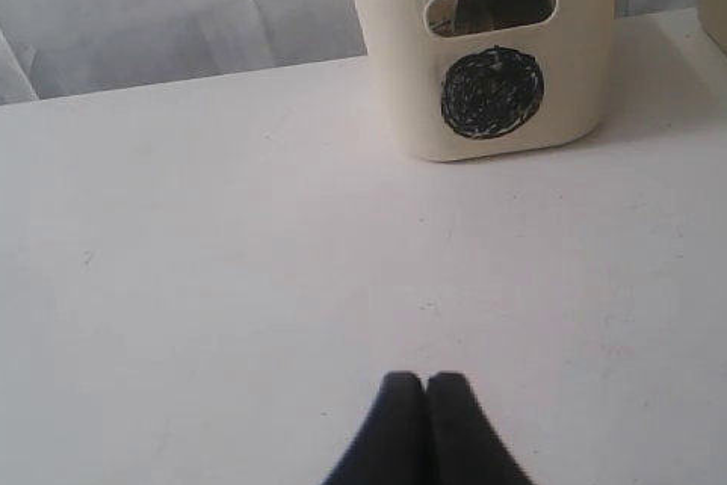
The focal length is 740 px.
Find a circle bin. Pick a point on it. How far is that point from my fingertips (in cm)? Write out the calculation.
Where the fingertips would meet: at (425, 426), depth ≈ 12.0 cm
Circle bin: at (488, 41), depth ≈ 45.0 cm
Forward = object depth - fingertip depth = 45.0 - 12.0 = 33.0 cm
Right of the fingertips ≈ 4.3 cm
Down from the fingertips ≈ -14.5 cm
Total distance = sqrt(forward^2 + right^2 + down^2) = sqrt(33.0^2 + 4.3^2 + (-14.5)^2) = 36.3 cm
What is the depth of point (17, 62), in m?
0.79
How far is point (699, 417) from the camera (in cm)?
31.1
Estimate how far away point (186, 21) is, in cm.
75.9
